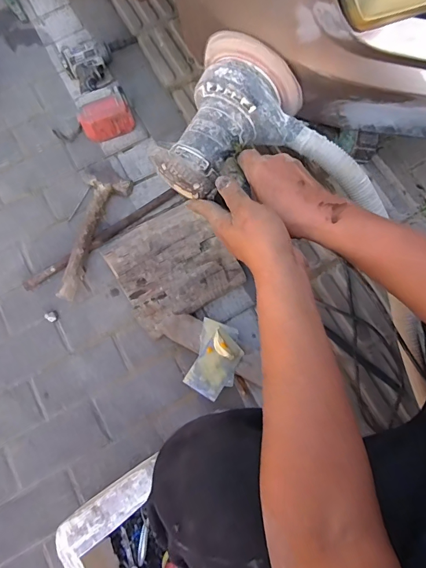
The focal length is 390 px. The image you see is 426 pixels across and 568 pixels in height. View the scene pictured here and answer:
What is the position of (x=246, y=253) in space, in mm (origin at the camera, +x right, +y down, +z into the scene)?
(36, -33, 417)

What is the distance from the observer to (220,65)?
1.563 ft

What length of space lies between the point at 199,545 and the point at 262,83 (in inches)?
19.32

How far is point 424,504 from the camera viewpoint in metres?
0.392

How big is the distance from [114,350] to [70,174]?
0.448 meters

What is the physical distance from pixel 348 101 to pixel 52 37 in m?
0.929

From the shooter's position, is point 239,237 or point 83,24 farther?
point 83,24

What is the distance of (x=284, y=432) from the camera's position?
322 millimetres

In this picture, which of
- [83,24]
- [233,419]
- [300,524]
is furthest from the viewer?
[83,24]

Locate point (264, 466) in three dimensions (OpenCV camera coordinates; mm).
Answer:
(43, 152, 323)

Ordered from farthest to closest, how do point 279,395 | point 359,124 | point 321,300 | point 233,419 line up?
1. point 321,300
2. point 359,124
3. point 233,419
4. point 279,395

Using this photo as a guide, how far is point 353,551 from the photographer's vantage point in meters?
0.273

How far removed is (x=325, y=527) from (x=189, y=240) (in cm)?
62.8

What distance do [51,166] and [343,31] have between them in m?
0.761

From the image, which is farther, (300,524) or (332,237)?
(332,237)

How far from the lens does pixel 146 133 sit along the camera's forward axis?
0.976 m

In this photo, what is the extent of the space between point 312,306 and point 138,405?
550mm

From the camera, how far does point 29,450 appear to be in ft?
2.632

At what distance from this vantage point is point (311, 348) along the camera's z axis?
363mm

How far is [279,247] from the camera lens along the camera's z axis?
1.316 feet

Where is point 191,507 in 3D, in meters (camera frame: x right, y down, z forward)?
(-0.018, 0.186, 0.323)

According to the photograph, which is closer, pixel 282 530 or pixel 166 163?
pixel 282 530

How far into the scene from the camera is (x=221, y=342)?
2.531 feet
